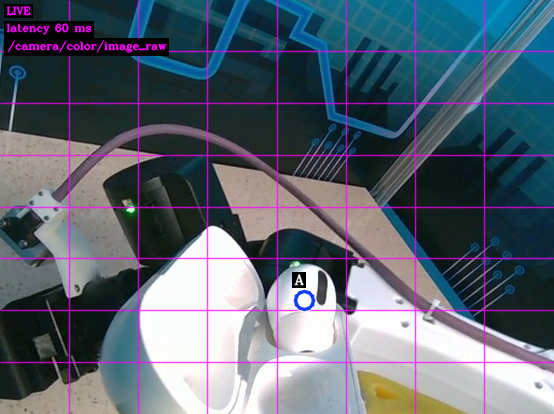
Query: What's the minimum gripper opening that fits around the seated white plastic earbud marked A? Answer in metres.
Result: About 0.014 metres.
